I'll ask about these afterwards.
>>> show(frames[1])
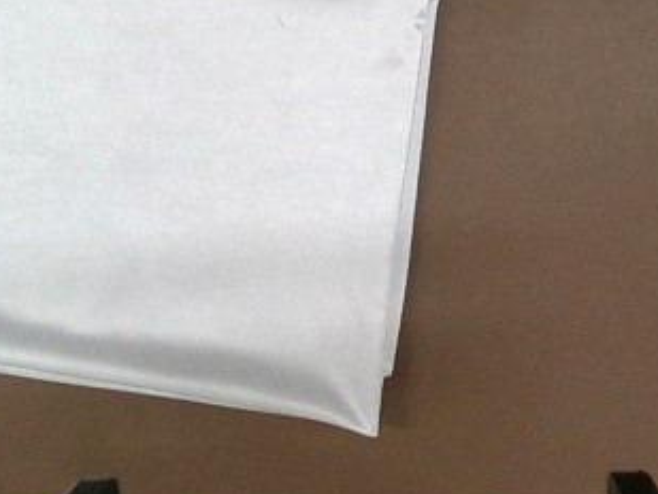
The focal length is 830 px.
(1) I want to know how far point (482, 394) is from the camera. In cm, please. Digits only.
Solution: 59.7
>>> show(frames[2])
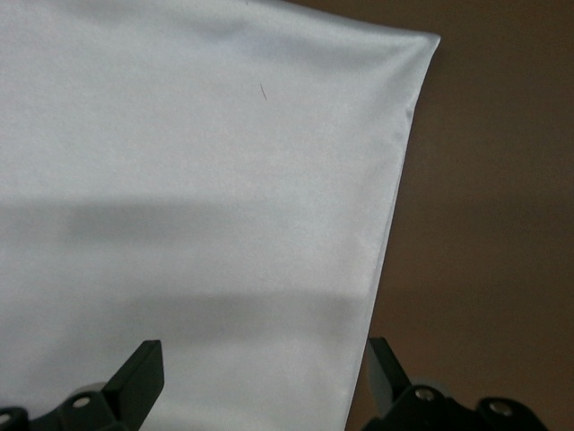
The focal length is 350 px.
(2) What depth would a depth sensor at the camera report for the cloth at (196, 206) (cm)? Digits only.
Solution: 24.6
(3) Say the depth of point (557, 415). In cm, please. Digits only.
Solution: 28.3
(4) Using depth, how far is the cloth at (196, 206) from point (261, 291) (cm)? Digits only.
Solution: 7.7
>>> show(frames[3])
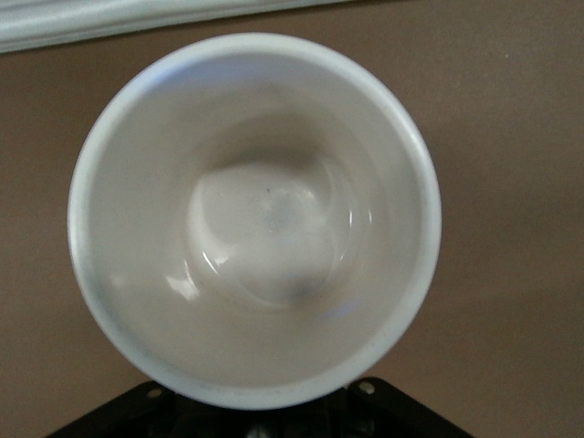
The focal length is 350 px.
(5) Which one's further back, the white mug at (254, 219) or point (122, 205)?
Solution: white mug at (254, 219)
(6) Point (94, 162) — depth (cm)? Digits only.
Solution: 8.8
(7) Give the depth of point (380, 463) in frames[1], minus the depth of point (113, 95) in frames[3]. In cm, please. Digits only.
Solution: 42.6
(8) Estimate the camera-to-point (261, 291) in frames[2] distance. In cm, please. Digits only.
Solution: 25.3
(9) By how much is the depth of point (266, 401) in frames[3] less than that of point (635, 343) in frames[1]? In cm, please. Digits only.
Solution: 48.6
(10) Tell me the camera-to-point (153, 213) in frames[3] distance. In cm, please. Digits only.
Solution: 12.7
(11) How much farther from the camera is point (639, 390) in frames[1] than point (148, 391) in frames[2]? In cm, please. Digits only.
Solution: 44.0
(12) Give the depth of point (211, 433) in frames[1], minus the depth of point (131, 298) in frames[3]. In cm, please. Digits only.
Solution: 54.4
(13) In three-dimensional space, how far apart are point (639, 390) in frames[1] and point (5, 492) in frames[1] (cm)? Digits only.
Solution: 49.1
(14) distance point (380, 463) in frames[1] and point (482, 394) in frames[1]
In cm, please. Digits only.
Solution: 9.2
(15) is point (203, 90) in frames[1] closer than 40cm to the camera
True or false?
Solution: False.
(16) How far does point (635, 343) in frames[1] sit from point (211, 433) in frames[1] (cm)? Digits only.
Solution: 32.0
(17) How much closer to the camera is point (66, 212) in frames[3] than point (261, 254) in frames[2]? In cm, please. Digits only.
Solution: 5.4
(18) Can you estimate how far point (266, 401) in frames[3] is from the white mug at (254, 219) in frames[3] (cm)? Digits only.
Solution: 9.6
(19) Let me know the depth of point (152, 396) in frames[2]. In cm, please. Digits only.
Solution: 13.8
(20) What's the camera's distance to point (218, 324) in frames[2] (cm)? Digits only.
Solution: 25.2
